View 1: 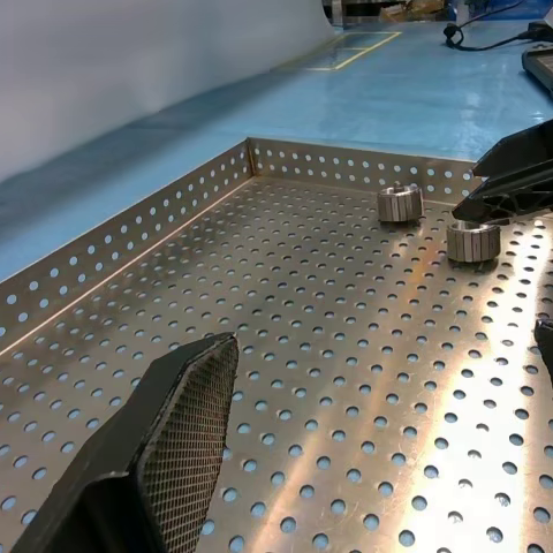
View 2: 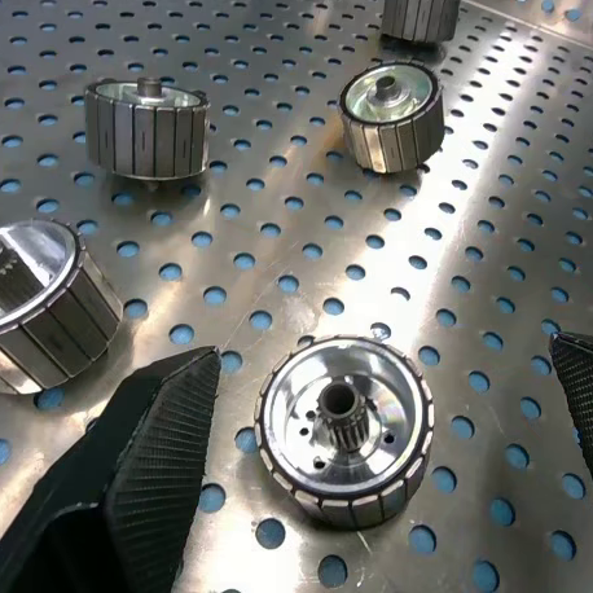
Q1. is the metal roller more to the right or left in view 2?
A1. left

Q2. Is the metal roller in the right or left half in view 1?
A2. right

